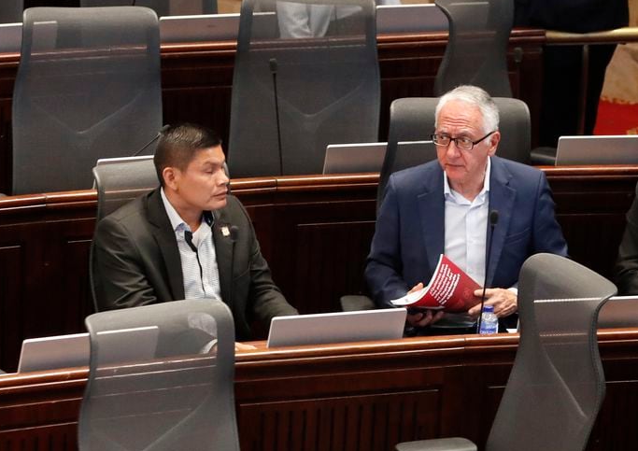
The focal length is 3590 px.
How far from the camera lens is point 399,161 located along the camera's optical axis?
9.46 m

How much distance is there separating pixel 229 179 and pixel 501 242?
2.88ft

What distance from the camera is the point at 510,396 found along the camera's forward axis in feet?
26.0

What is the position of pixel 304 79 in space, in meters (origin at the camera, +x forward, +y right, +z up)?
(10.26, -0.04, 0.42)

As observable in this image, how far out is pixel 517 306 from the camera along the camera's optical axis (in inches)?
339

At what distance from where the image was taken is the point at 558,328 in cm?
765

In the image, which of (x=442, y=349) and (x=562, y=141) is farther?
(x=562, y=141)

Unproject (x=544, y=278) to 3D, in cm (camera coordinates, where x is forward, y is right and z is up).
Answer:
(776, 49, -12)

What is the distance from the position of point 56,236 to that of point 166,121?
1.64 m

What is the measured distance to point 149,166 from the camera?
29.1ft

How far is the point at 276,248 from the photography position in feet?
32.3

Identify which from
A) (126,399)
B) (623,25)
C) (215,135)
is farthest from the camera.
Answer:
(623,25)

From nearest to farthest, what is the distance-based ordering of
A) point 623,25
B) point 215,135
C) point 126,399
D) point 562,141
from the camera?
point 126,399 < point 215,135 < point 562,141 < point 623,25

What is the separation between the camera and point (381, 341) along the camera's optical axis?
806cm

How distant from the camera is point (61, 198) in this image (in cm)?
922

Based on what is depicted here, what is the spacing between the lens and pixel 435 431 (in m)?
8.18

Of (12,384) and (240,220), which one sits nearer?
(12,384)

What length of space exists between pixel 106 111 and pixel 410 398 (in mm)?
2053

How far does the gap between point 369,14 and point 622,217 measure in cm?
93

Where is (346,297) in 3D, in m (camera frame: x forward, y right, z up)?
(9.33, 0.07, -0.19)

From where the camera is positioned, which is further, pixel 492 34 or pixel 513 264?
pixel 492 34

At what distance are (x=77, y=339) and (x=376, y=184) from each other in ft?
7.85

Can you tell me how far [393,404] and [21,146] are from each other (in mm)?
1975
